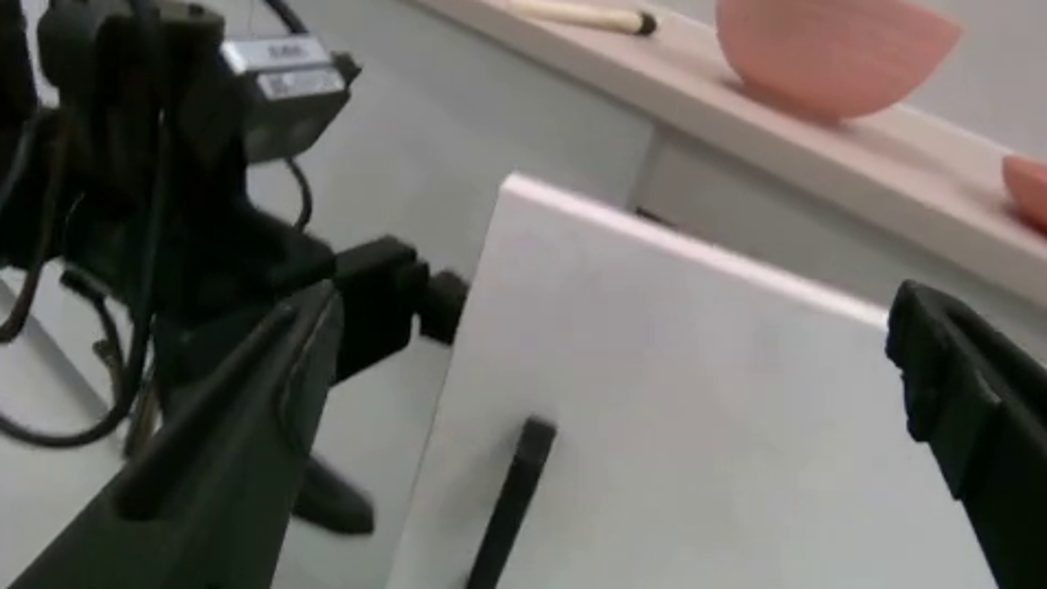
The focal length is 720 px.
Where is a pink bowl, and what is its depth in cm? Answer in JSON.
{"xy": [835, 31], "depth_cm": 36.9}
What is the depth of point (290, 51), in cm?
23.8
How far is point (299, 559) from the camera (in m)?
0.74
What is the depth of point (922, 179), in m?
0.36
